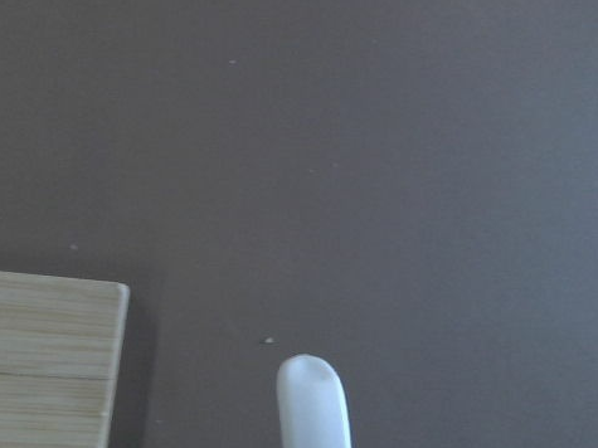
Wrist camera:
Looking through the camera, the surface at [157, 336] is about 216 millimeters away.
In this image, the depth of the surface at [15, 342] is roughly 191 millimeters.
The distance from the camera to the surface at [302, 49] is 247 millimeters.
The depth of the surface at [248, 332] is 224 millimeters.
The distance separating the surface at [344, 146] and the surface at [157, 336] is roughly 107 millimeters.
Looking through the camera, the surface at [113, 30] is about 230 millimeters away.
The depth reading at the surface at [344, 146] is 245 millimeters.
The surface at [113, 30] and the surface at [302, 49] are 76 millimeters apart.
